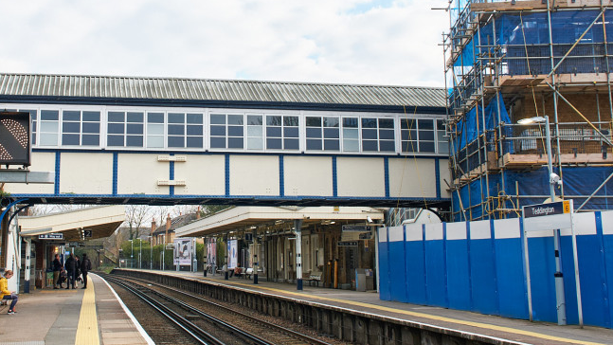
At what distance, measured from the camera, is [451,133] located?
2684cm

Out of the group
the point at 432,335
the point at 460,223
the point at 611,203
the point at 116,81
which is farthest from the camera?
the point at 116,81

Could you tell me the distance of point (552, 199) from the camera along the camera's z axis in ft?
52.4

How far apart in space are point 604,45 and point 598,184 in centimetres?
416

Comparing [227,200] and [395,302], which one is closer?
[395,302]

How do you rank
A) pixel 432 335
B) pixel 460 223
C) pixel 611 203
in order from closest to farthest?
1. pixel 432 335
2. pixel 460 223
3. pixel 611 203

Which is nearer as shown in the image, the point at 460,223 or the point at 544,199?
the point at 460,223

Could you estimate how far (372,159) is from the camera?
26526 mm

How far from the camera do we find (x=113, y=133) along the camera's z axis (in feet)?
81.5

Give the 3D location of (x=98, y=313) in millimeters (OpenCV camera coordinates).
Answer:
(-6028, 4061, 21365)

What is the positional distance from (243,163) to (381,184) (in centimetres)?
501

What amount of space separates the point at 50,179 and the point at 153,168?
586 inches

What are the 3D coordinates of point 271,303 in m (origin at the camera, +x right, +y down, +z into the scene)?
(-1.14, 4.24, 23.95)

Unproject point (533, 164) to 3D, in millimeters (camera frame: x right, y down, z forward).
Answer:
(6819, -247, 22084)

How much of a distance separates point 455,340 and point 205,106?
15.5m

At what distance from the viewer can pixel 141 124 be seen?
2508cm

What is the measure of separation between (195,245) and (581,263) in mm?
65723

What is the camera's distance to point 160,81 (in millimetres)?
27596

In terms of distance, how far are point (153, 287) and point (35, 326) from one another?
29.8 m

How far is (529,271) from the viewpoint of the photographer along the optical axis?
15101 mm

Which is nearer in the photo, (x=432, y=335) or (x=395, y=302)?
(x=432, y=335)

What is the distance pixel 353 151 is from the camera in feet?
86.5

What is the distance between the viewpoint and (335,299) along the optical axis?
22226 millimetres
